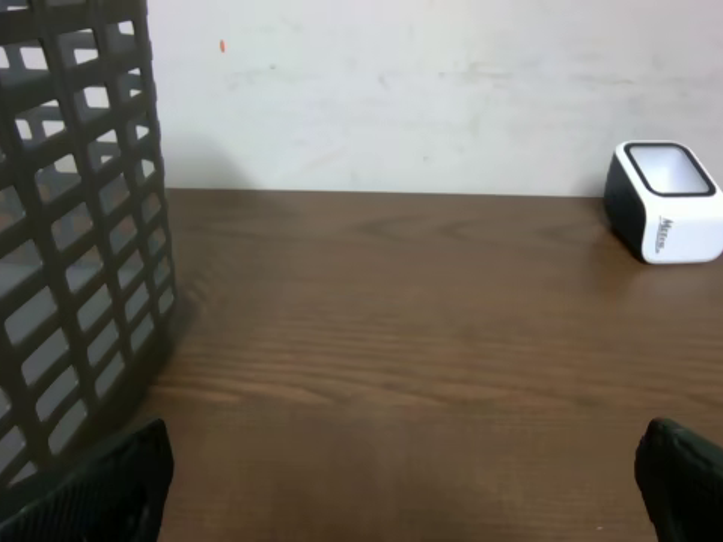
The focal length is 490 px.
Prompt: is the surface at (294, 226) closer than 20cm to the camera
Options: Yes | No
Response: No

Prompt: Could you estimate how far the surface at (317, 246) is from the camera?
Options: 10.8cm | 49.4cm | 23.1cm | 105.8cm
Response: 49.4cm

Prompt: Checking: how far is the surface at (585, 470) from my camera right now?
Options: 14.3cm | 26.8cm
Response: 26.8cm

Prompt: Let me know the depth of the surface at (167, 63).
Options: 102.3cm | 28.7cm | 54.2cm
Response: 54.2cm

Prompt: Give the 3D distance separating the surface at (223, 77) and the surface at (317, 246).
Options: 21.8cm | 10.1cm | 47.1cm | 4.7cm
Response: 21.8cm

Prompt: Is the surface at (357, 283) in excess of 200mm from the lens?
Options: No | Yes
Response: Yes

